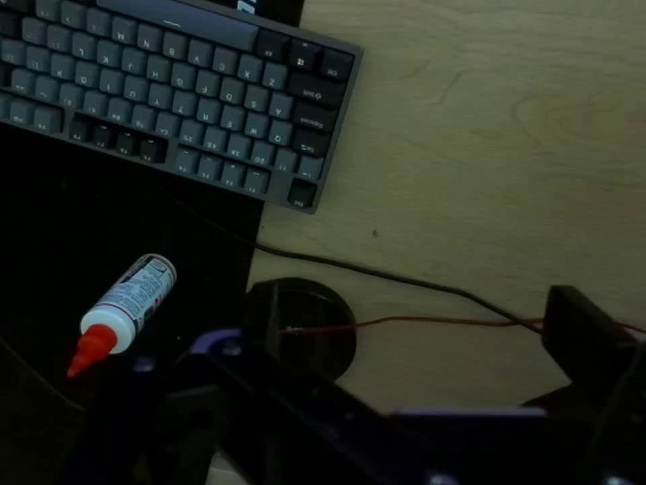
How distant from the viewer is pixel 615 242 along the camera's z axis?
0.411 m

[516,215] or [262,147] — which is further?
[516,215]

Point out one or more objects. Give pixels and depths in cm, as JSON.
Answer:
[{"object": "keyboard", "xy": [161, 88], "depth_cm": 37.0}]

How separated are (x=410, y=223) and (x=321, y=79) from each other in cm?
14.2

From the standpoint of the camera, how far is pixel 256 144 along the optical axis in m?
0.377

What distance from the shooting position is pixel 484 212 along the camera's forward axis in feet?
1.355

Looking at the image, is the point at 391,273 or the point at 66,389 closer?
the point at 391,273

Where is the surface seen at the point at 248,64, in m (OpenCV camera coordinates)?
(-0.054, -0.129, 0.358)

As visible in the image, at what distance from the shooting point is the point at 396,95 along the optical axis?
1.262 feet

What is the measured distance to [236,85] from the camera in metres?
0.365

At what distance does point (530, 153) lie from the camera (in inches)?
15.35

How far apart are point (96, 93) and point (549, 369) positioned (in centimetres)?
45.5

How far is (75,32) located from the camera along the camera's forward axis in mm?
365

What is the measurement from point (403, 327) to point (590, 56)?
264 millimetres

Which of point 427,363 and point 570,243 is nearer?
point 570,243

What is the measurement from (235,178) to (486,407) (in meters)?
0.325

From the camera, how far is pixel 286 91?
363 mm

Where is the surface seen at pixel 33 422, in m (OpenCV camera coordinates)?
(-0.309, 0.192, 0.528)
